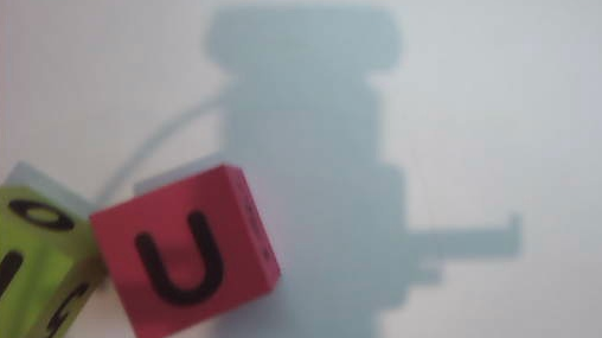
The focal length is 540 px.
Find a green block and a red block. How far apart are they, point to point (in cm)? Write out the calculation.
Green block: pixel (47, 262), depth: about 19.4 cm
Red block: pixel (187, 254), depth: about 19.6 cm
Gap across the image: about 4.9 cm
Depth gap = 19.6 - 19.4 = 0.2 cm
Distance = sqrt(gap across the image^2 + depth gap^2) = sqrt(4.9^2 + 0.2^2) = 4.9 cm
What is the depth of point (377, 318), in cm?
25.5
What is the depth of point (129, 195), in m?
0.24
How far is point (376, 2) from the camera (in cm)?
26.1
